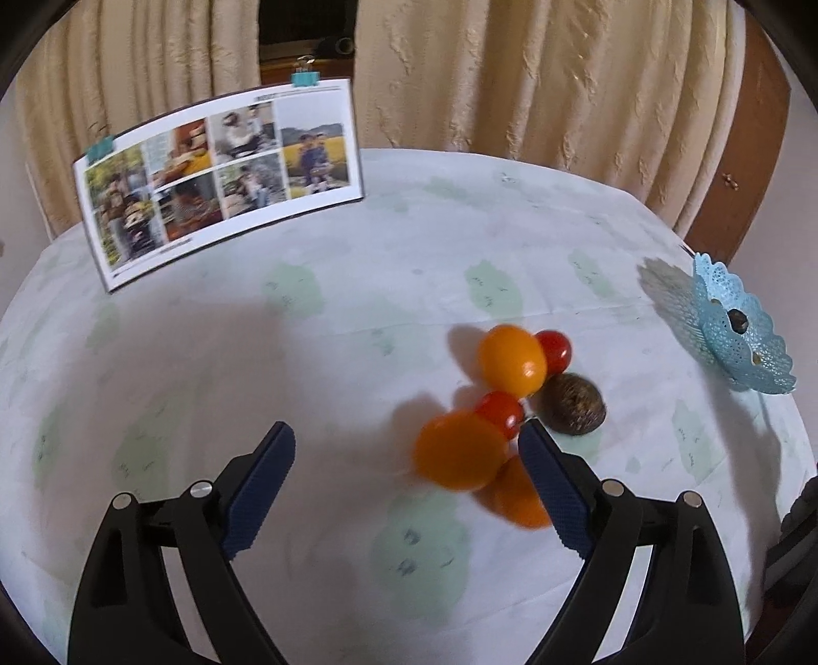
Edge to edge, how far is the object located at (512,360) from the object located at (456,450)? 31 millimetres
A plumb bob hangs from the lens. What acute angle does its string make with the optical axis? 41°
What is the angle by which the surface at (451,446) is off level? 17°
